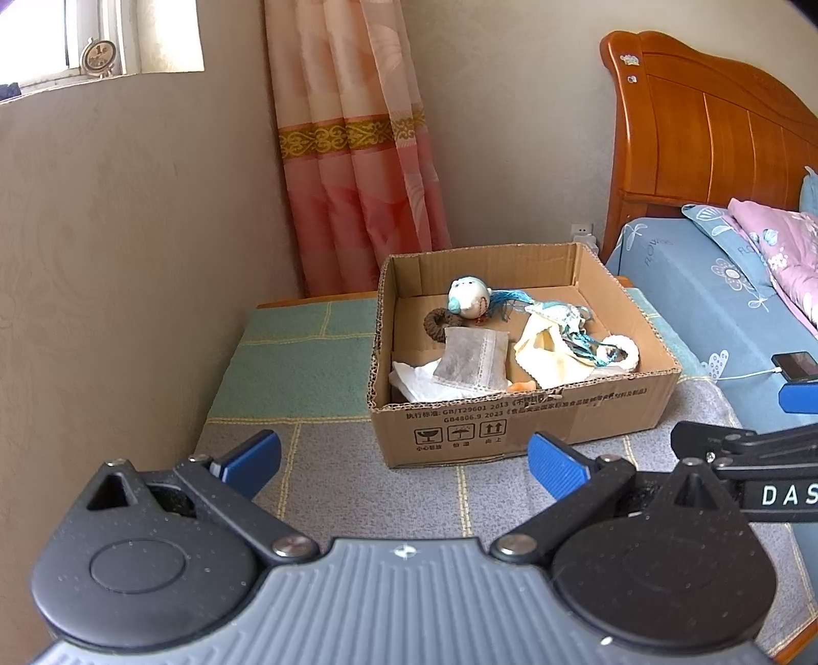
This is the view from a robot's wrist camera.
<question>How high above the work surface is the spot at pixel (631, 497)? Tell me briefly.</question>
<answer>Its height is 19.0 centimeters.</answer>
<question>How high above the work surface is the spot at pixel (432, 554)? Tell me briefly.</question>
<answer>It's 21.0 centimeters up.</answer>
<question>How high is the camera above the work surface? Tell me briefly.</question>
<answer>The camera is at 27.4 centimeters.</answer>
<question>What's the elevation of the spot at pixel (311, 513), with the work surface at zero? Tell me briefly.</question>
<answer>Its height is 0.0 centimeters.</answer>
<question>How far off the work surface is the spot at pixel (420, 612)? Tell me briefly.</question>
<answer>It's 21.6 centimeters up.</answer>
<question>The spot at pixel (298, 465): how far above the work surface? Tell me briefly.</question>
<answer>It's 0.0 centimeters up.</answer>
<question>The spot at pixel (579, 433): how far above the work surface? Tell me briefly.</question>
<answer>Its height is 2.3 centimeters.</answer>
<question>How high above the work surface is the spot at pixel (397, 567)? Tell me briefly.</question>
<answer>Its height is 21.2 centimeters.</answer>
